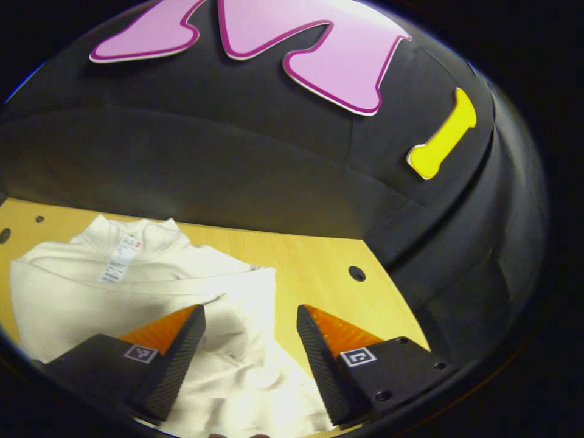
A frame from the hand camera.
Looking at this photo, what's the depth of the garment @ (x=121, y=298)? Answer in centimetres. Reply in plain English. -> The estimated depth of the garment @ (x=121, y=298) from the camera is 16.3 centimetres.
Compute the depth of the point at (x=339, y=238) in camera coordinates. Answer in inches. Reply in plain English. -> From the lens, the point at (x=339, y=238) is about 21.8 inches away.
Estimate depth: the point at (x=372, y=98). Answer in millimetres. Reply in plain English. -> The camera is separated from the point at (x=372, y=98) by 182 millimetres.
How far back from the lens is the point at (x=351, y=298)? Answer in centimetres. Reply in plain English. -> The distance from the camera to the point at (x=351, y=298) is 38.5 centimetres.
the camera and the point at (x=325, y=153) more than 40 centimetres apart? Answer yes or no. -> No.
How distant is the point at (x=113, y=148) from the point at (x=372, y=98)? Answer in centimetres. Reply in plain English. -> The distance separating the point at (x=372, y=98) and the point at (x=113, y=148) is roughly 32.7 centimetres.
